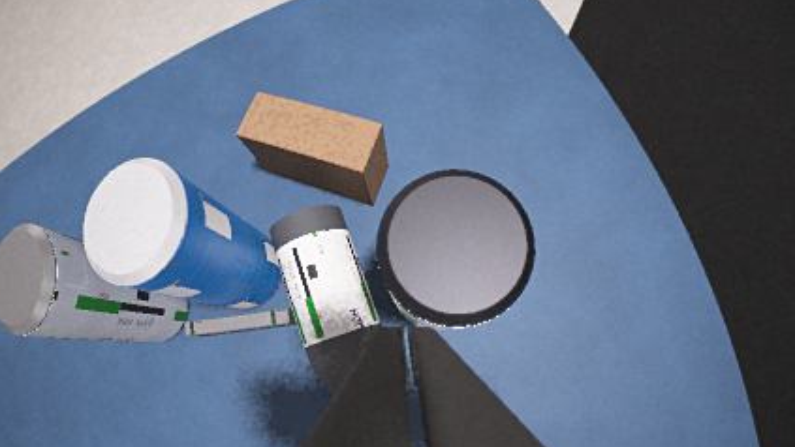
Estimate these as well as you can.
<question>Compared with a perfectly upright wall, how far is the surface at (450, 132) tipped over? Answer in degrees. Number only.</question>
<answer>90</answer>
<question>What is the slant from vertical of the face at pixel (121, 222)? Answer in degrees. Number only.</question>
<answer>90</answer>
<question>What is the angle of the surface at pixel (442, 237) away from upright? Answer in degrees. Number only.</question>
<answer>90</answer>
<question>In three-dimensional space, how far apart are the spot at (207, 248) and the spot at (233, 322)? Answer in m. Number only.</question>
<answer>0.091</answer>
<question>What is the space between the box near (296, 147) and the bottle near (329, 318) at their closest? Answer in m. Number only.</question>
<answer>0.013</answer>
